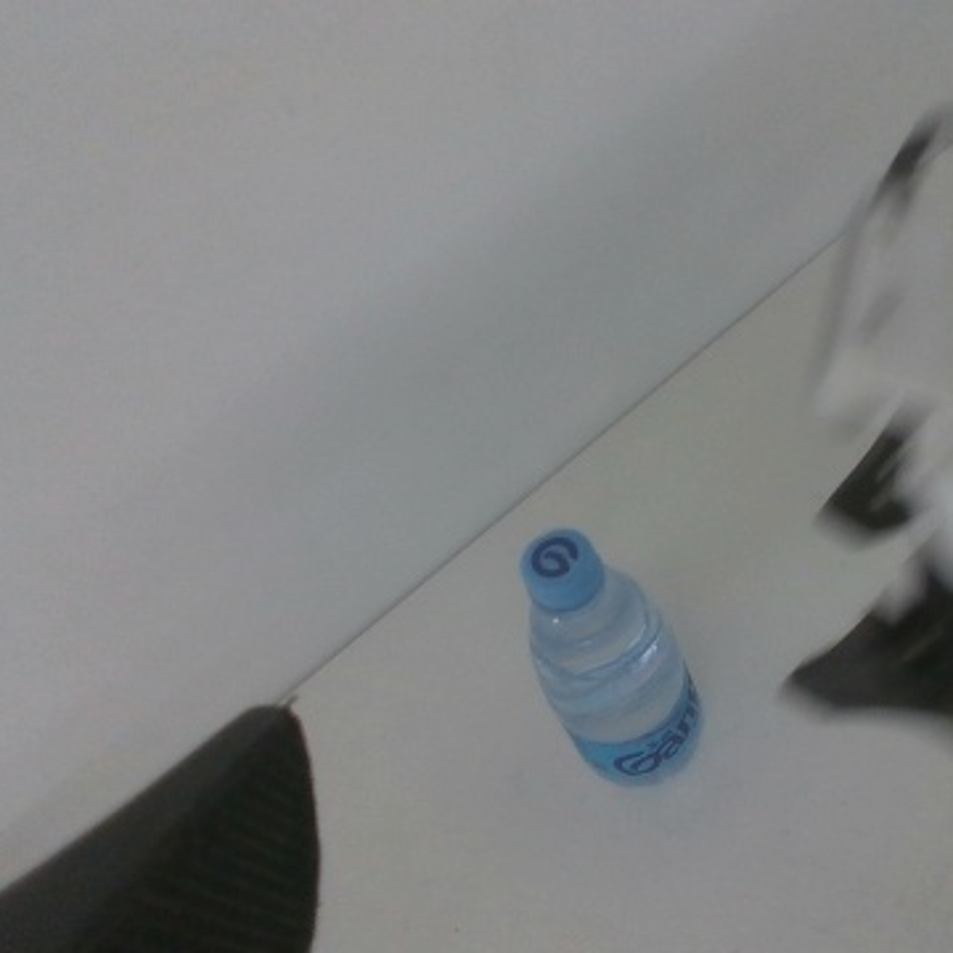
How far must the fingertips go to be at the bottle (meters)? A rough figure will do. roughly 0.40 m
